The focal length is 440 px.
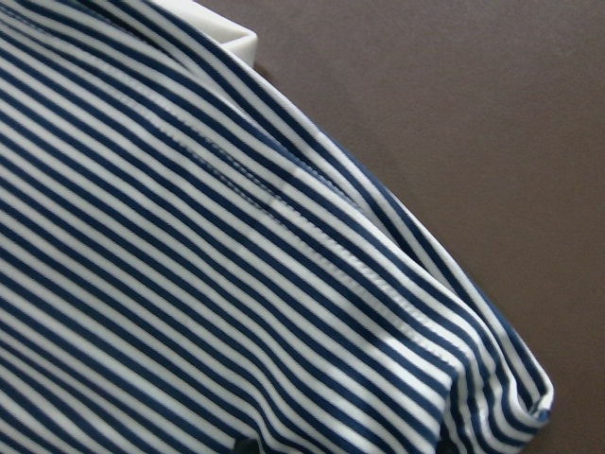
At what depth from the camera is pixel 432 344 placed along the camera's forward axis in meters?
0.154

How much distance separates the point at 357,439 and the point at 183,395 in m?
0.062

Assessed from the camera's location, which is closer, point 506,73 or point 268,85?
point 506,73

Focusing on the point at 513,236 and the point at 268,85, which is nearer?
the point at 513,236

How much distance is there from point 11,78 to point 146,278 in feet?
0.315

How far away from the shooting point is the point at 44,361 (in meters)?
0.156

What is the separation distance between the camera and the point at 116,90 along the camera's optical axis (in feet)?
0.560

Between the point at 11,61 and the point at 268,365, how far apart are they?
0.505 feet

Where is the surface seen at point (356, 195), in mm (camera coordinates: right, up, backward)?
(20, 11, -164)

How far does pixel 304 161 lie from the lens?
0.540ft

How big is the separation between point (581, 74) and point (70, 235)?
0.196m

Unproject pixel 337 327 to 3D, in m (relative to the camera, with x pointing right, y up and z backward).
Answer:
(0.012, -0.038, -0.162)

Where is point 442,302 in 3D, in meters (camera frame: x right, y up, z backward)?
(0.049, -0.027, -0.155)

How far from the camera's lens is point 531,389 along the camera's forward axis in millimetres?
148

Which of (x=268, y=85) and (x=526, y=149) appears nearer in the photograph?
(x=526, y=149)

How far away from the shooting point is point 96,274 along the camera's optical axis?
15.9 cm

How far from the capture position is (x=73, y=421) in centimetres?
15.0

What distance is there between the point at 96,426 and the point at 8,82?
133mm

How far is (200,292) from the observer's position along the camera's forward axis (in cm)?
16.0

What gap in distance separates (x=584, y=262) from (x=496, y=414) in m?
0.061

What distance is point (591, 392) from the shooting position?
5.86 inches
